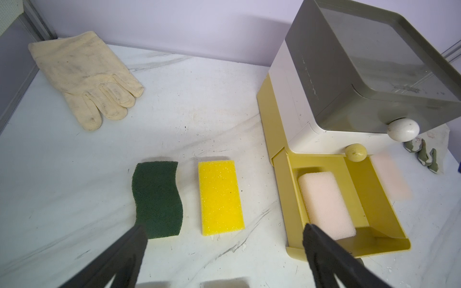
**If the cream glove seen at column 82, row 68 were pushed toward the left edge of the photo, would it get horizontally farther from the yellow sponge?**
Yes

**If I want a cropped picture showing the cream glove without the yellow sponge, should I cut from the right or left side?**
Right

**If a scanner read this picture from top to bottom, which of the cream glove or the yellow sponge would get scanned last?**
The yellow sponge

